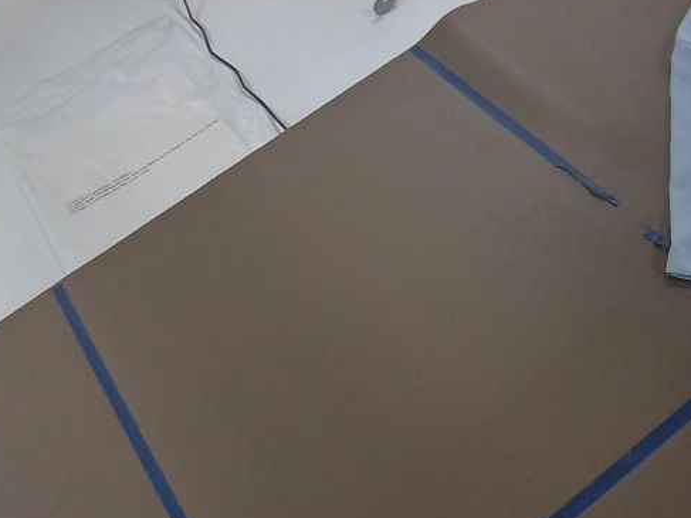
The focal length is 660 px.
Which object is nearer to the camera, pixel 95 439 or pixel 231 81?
pixel 95 439

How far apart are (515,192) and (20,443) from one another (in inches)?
16.05

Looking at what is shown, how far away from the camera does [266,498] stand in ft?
1.353

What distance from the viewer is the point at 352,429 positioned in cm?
43.3

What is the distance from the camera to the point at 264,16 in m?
0.786

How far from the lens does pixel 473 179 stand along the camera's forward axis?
1.756 ft

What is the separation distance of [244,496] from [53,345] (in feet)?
0.620

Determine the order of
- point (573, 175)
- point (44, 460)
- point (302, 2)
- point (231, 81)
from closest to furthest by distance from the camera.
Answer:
point (44, 460)
point (573, 175)
point (231, 81)
point (302, 2)

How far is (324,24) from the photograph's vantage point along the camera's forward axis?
751mm

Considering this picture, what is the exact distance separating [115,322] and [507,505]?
30.2cm

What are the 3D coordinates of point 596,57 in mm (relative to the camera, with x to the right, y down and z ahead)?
(219, -176, 591)

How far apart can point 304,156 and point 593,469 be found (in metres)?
0.325

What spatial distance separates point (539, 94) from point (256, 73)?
0.308m

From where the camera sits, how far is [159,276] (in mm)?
507

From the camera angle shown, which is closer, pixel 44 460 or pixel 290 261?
pixel 44 460

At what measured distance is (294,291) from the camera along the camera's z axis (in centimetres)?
49.0

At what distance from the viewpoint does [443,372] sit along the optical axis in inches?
17.68

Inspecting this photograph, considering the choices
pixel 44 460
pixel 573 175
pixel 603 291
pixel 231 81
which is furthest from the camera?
pixel 231 81

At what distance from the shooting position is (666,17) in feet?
2.025

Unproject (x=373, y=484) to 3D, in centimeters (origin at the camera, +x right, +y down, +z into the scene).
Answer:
(1.8, 14.3, 41.4)

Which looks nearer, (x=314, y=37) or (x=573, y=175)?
(x=573, y=175)

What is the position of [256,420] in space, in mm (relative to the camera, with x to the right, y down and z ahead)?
(-60, 109, 440)

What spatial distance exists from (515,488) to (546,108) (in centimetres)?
30.7
